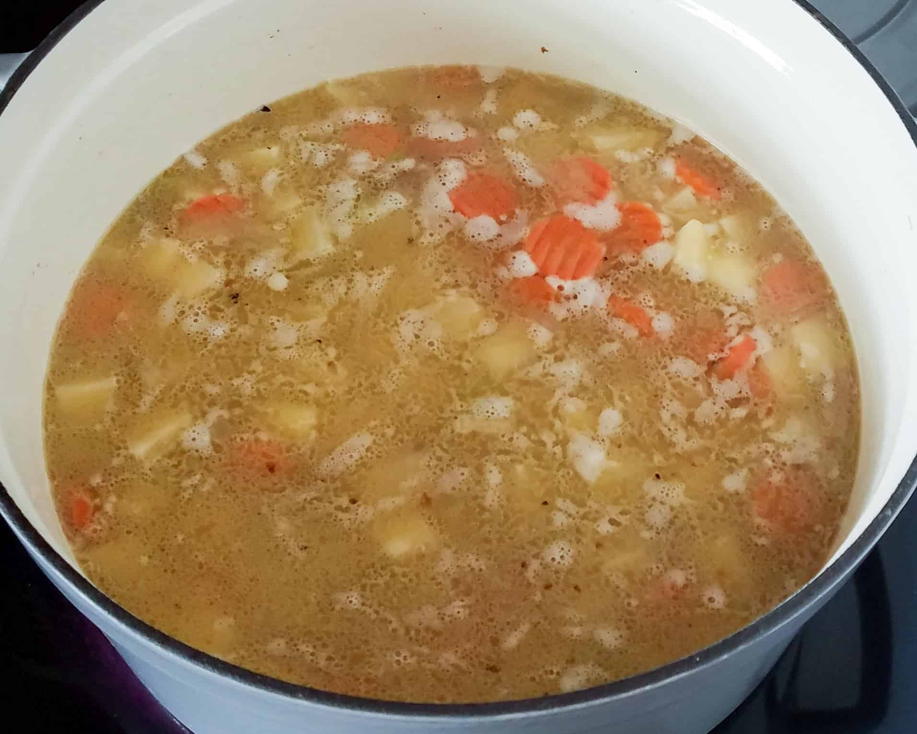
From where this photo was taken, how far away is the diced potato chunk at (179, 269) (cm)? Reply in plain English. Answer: Depth: 43.0 cm.
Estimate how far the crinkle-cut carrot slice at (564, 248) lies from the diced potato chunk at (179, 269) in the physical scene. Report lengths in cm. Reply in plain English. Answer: Roughly 11.1 cm in a straight line.
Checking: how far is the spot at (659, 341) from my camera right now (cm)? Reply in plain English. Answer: Maybe 41.8 cm.
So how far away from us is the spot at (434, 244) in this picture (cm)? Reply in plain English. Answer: Depth: 43.7 cm.
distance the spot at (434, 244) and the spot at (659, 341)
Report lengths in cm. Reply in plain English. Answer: 7.2 cm
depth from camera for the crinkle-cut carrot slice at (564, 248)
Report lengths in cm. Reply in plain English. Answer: I'd say 43.6 cm.
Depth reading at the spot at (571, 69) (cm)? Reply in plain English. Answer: That's 46.9 cm.
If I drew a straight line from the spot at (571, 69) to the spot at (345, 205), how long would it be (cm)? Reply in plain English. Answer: Roughly 8.6 cm in a straight line.
